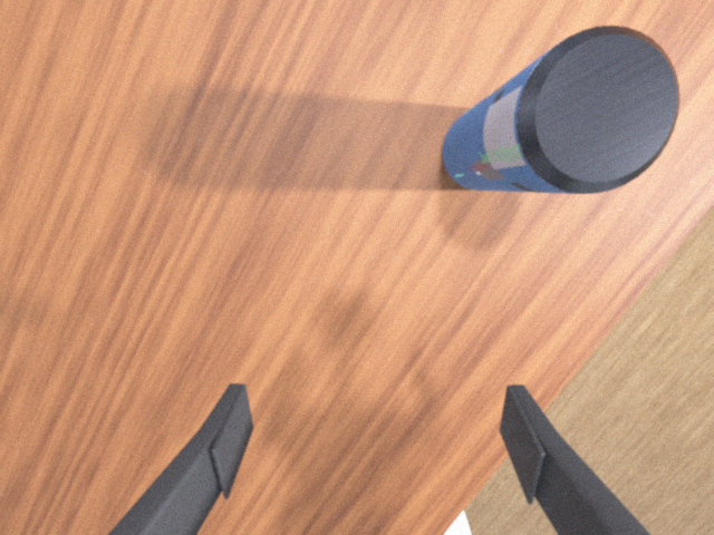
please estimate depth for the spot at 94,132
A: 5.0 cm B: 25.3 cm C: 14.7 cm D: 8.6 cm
B
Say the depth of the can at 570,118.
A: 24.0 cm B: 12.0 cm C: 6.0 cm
B
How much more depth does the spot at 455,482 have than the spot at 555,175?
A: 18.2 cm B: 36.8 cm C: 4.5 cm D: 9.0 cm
A
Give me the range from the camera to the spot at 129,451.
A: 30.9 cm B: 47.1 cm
A
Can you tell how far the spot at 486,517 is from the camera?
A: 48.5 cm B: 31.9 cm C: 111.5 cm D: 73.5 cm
C
